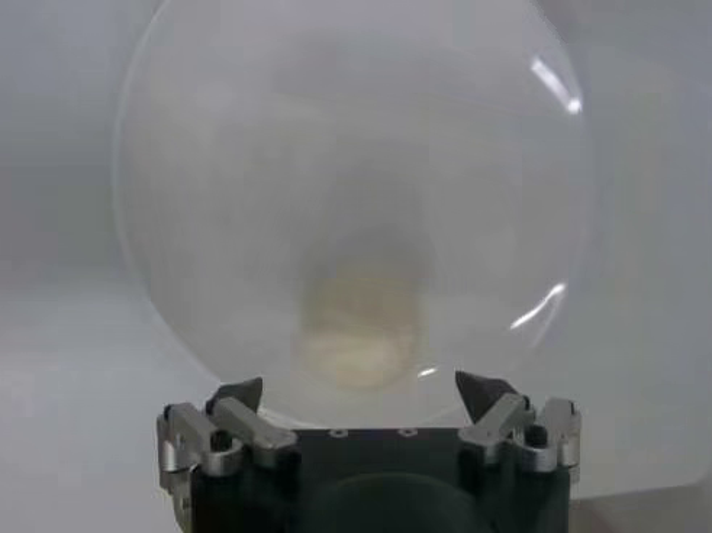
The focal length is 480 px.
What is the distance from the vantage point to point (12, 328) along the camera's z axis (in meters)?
0.268

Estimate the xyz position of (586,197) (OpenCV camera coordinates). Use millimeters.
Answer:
(178, -53, 374)

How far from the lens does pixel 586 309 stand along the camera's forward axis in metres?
0.388

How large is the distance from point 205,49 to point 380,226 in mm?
154

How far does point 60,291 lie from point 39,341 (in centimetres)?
3.1

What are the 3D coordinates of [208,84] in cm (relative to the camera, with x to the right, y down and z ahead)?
(-8.8, -10.9, 28.4)

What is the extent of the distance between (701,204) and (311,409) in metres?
0.368

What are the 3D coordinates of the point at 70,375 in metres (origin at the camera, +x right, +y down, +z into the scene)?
(-0.172, 0.066, 0.279)

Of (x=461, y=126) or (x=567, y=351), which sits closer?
(x=461, y=126)

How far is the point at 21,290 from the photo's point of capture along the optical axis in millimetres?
268

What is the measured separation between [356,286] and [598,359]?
22.1 centimetres

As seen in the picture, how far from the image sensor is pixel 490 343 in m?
0.361

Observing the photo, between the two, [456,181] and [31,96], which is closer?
[31,96]

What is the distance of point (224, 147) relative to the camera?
0.955 feet

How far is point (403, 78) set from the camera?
321 mm

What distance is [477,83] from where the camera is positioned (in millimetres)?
335

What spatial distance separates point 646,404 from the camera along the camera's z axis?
1.371 feet

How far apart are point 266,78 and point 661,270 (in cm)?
35.3

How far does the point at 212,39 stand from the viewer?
0.280m

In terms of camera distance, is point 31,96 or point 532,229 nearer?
point 31,96

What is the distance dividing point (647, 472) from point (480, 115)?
349mm

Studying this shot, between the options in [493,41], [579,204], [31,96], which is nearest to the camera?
[31,96]

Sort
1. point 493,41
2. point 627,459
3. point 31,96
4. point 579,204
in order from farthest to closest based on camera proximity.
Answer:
point 627,459 → point 579,204 → point 493,41 → point 31,96
